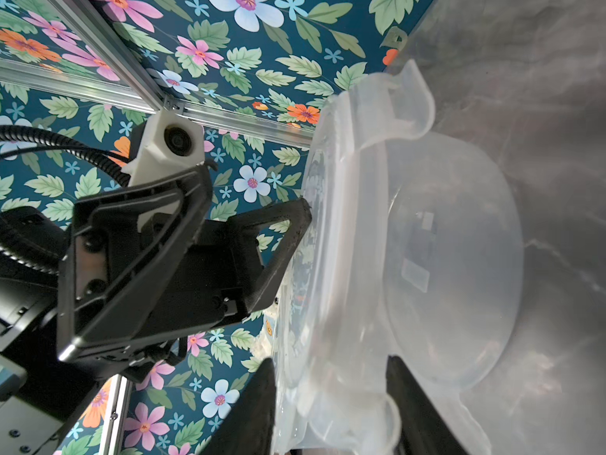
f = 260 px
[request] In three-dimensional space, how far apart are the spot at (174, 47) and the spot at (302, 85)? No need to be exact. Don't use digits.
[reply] twenty-one centimetres
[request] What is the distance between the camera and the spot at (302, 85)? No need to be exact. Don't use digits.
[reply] forty-five centimetres
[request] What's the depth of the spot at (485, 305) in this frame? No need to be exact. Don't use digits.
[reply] twelve centimetres
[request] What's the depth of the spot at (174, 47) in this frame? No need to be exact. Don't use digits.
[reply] forty-two centimetres
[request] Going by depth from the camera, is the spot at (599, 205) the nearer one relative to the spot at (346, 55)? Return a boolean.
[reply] true
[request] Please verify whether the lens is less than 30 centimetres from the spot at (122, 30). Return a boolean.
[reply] false
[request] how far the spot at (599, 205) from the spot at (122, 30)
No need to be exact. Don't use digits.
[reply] fifty-six centimetres
